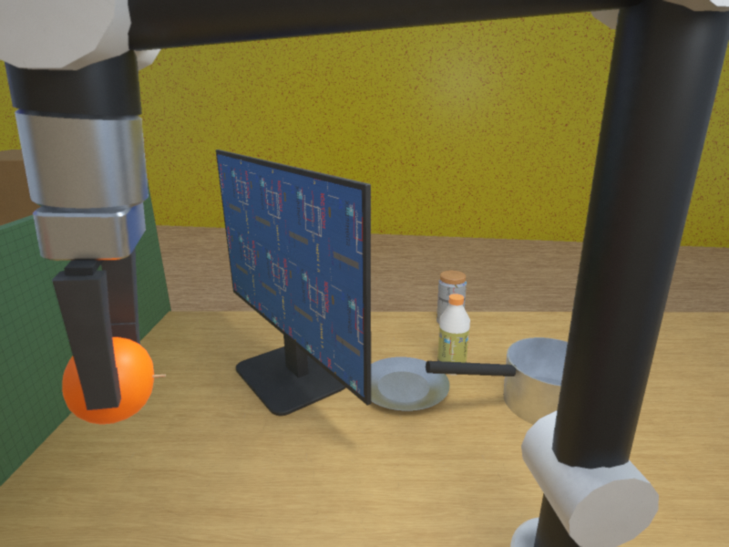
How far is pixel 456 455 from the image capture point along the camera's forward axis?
746 mm

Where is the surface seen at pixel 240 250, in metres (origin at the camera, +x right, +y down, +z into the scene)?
(-0.283, -0.053, 1.021)

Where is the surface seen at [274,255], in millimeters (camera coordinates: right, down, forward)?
(-174, -34, 870)

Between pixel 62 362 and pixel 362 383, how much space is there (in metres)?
0.569

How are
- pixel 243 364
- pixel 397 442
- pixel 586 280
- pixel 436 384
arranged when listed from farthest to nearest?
pixel 243 364
pixel 436 384
pixel 397 442
pixel 586 280

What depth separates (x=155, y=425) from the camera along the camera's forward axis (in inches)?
32.32

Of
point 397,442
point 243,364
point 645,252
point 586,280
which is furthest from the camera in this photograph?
point 243,364

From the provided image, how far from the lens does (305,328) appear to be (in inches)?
32.68

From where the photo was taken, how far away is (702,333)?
3.685 ft

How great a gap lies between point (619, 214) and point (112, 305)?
1.418ft

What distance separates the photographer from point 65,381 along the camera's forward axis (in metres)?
0.347

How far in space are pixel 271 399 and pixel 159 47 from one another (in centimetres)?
70.1

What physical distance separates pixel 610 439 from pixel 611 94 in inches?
12.28

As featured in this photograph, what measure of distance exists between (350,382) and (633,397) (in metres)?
0.427

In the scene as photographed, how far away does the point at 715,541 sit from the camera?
0.598 meters

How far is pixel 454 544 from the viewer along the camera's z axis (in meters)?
0.597

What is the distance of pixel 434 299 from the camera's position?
277.2cm

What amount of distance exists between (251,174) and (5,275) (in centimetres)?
43.0

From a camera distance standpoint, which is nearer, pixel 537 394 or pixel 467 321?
pixel 537 394

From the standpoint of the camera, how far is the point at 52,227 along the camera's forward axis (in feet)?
0.939

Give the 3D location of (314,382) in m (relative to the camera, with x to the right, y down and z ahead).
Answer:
(-0.102, 0.224, 0.924)

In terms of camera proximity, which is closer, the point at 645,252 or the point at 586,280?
the point at 645,252
